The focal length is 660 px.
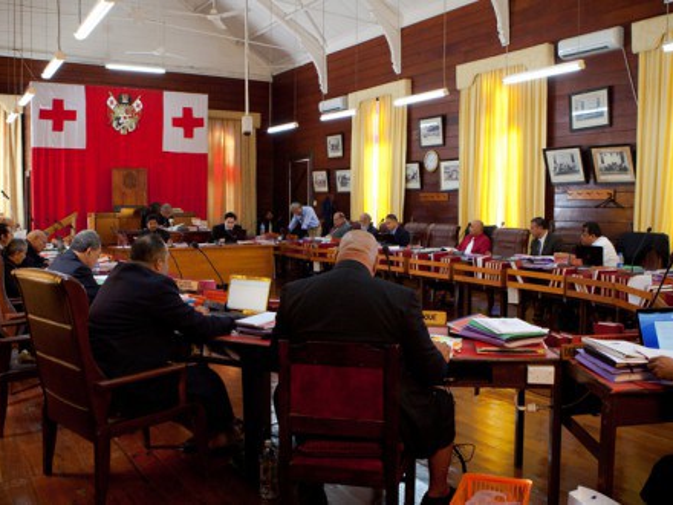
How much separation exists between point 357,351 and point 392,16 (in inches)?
384

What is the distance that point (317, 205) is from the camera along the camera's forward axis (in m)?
13.6

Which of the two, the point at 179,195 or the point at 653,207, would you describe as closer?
the point at 653,207

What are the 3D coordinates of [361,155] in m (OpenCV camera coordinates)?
(0.46, -1.77, 12.03)

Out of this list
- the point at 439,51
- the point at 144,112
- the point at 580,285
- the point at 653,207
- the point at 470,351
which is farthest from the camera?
the point at 144,112

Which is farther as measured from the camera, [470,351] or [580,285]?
[580,285]

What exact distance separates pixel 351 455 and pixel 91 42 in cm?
1267

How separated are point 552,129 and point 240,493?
7002mm

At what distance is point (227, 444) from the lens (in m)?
3.37

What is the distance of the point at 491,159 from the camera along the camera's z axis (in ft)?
30.7

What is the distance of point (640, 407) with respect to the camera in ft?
7.24

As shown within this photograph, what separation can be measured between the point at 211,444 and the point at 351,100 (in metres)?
9.58

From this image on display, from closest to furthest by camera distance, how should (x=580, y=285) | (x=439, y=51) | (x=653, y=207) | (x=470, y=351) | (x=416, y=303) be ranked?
(x=416, y=303)
(x=470, y=351)
(x=580, y=285)
(x=653, y=207)
(x=439, y=51)

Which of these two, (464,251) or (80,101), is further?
(80,101)

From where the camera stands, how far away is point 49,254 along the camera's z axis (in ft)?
22.2

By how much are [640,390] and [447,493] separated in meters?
0.84

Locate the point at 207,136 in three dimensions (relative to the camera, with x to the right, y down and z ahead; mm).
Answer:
(-2592, -2320, 13319)

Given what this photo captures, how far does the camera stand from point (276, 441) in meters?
3.40

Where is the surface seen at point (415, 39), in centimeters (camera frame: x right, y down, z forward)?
(128, -346, 1070)

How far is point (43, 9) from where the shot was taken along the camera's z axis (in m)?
12.1

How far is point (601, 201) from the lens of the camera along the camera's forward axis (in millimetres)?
7843

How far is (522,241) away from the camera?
768 cm

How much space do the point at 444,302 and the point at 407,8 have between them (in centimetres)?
528
